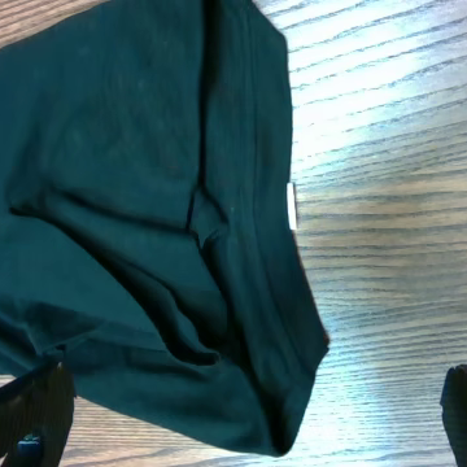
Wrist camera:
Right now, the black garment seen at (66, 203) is 20.8cm from the gripper tips.
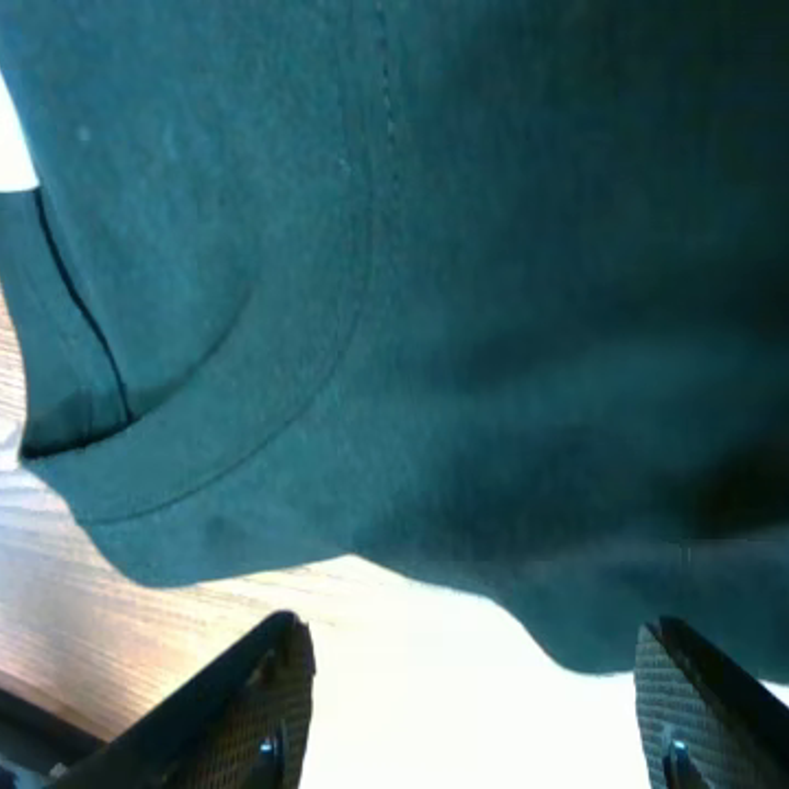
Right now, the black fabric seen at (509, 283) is 8.5cm from the gripper tips.
